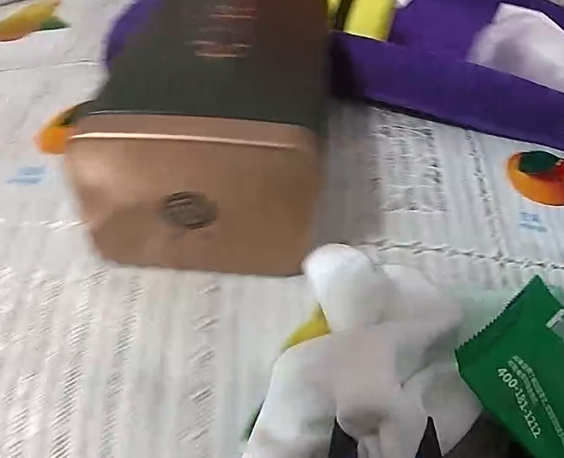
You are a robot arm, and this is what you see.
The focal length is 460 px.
Measured from the camera, is the green foil packet seen at (561,415) farther than the fruit-print tablecloth seen at (13,393)?
A. Yes
B. No
B
Check which of the gold-and-dark box seen at (201,130) and the spot at pixel (271,327) is farther from the camera.
A. the spot at pixel (271,327)
B. the gold-and-dark box seen at (201,130)
A
distance camera the spot at pixel (239,375)
A. 14.6 cm
B. 6.9 cm
C. 3.3 cm
D. 30.9 cm
A
Which of the spot at pixel (451,46) and the spot at pixel (344,111) is the camera farther from?
A. the spot at pixel (451,46)
B. the spot at pixel (344,111)
A
I'd like the distance from the camera to the spot at pixel (473,166).
A. 35.1 cm
B. 22.4 cm
C. 55.0 cm
B
How far is the fruit-print tablecloth seen at (13,393) to the gold-and-dark box seen at (201,130)?
A. 5.1 cm
B. 22.4 cm
C. 10.7 cm
C
Estimate depth: the spot at pixel (517,133).
A. 91.7 cm
B. 47.1 cm
C. 24.2 cm
C
